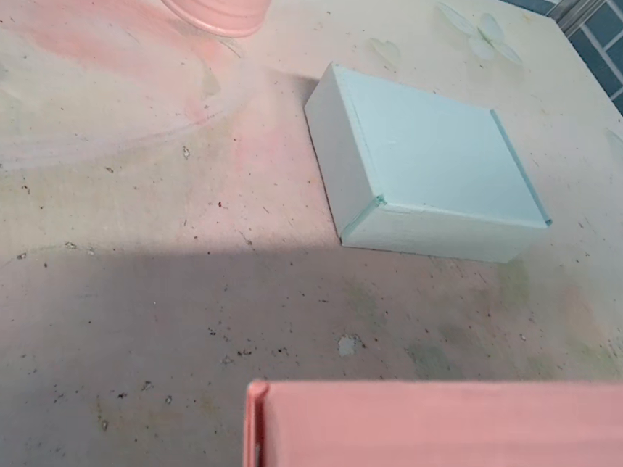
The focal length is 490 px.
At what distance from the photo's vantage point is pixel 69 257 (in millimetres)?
215

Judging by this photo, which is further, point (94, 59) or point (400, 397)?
point (94, 59)

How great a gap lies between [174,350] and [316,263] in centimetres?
10.2

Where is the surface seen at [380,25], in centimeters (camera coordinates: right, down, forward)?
(6.3, -18.7, 48.7)

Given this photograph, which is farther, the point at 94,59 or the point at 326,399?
the point at 94,59

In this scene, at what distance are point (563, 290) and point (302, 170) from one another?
0.764 ft

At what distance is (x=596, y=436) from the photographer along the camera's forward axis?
3.09 inches

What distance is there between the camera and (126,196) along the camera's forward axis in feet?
0.81

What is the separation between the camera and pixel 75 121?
0.830 ft

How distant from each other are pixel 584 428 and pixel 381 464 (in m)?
0.03

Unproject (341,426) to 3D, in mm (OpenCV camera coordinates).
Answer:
(4, 27, 72)

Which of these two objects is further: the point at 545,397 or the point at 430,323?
the point at 430,323

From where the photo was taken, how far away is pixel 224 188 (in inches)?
11.12

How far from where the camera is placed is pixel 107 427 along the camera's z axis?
18.8 centimetres

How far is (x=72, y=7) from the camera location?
0.967 ft

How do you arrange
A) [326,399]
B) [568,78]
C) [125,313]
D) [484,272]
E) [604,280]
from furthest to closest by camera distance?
[568,78] → [604,280] → [484,272] → [125,313] → [326,399]

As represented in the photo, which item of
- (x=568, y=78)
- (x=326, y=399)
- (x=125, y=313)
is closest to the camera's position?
(x=326, y=399)

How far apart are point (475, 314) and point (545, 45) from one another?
489mm

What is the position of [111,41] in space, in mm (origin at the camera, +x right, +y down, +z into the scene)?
(-128, -112, 296)

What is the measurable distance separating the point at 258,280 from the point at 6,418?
0.13 m

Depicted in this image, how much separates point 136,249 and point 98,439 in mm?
84

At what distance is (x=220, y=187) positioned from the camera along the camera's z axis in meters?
0.28

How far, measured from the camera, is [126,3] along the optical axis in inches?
12.62
